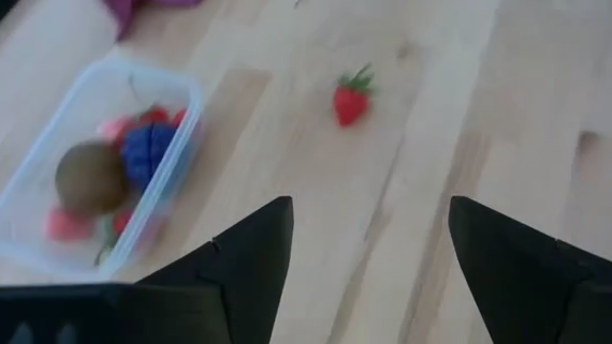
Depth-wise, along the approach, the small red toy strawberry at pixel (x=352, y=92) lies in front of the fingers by 223 mm.
